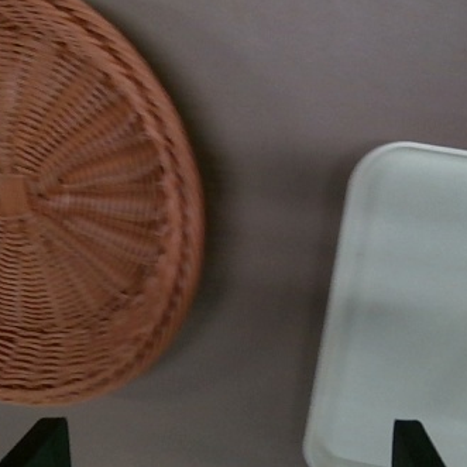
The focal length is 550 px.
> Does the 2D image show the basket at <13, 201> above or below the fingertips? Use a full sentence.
The basket at <13, 201> appears above the fingertips in the 2D image.
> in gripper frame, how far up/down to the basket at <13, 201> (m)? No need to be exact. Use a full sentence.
In the tool frame, the vertical correction needed to align with the basket at <13, 201> is 0.05 m up.
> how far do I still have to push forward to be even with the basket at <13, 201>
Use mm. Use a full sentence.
Counting only the direction the gripper points, the basket at <13, 201> is ahead of the jaw tips by 238 mm.
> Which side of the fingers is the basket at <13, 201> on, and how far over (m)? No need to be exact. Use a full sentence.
For the fingers to line up with the basket at <13, 201>, the hand should shift 0.17 m left.
